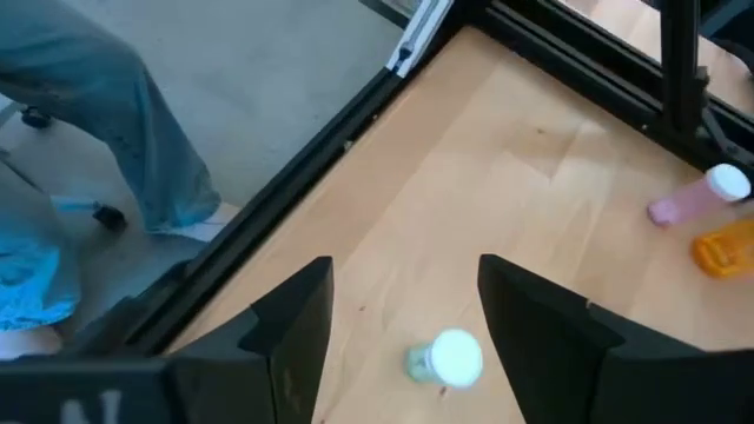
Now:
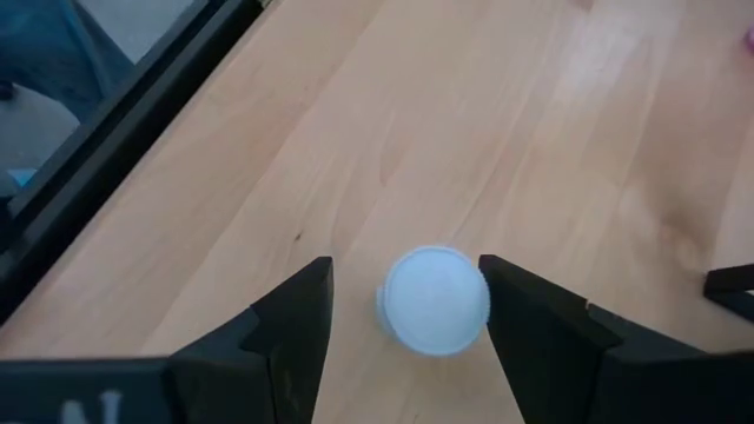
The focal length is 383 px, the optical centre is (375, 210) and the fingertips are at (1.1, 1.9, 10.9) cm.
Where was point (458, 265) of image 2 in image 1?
[472, 341]
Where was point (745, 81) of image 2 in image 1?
[647, 238]
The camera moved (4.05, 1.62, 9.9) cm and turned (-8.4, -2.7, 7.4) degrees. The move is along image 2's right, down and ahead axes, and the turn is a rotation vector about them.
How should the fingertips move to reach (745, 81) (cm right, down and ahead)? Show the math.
Same point in image 1: (647, 238)
Lens distortion: small
Corrected for the turn = (647, 238) rotated by (8.4, 2.7, -7.4) degrees = (675, 144)
Shift in x = 675 - 745 = -70 px
Pixels from centre = 675 - 375 = 300 px
Depth = (focal length * move right - pixels from centre * move ahead) / shift = (383 * 4.05 - 300 * 9.9) / (-70) = (1551.15 - 2970) / (-70) = -1418.85 / (-70) = 20.3 cm
Right of the camera ≈ 19.9 cm
Down from the camera ≈ -6.9 cm
Offset = (right, down, depth) - fingertips = (19.9, -6.9, 20.3) - (1.1, 1.9, 10.9) = (18.8, -8.8, 9.4) cm
Between the fingers? no
